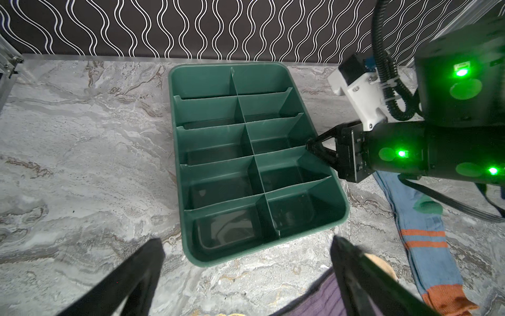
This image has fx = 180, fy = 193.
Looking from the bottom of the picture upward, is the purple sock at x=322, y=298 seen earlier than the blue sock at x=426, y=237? yes
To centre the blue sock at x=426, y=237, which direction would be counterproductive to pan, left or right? left
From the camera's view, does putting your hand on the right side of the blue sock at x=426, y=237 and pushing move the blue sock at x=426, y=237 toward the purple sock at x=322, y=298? yes
